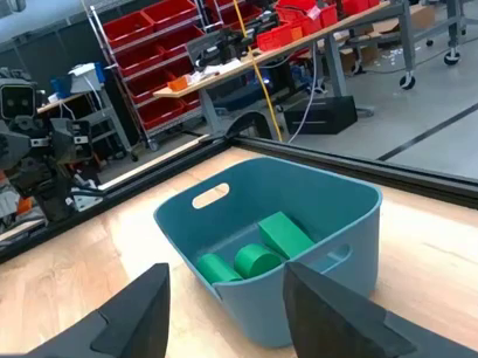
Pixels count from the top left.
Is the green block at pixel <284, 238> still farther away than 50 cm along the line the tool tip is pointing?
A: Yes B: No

B: No

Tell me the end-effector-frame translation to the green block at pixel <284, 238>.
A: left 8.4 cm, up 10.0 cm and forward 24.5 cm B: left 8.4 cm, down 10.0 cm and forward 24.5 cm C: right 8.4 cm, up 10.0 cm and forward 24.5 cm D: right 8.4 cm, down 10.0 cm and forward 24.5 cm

D: right 8.4 cm, down 10.0 cm and forward 24.5 cm

